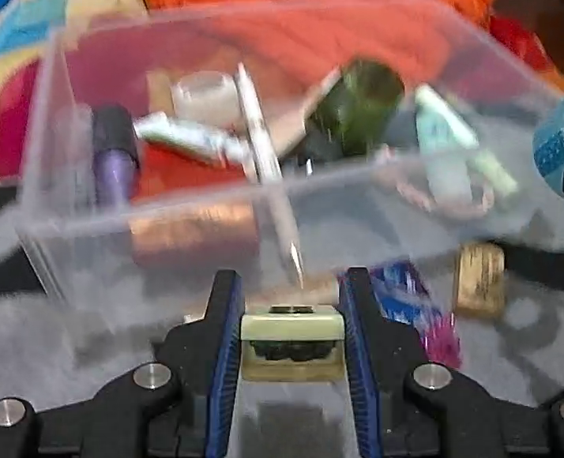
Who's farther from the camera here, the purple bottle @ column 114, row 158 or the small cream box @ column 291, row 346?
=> the purple bottle
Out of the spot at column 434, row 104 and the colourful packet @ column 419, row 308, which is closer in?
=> the colourful packet @ column 419, row 308
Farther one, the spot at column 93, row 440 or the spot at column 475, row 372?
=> the spot at column 475, row 372
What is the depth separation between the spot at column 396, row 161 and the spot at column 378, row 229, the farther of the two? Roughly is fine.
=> approx. 1 inch
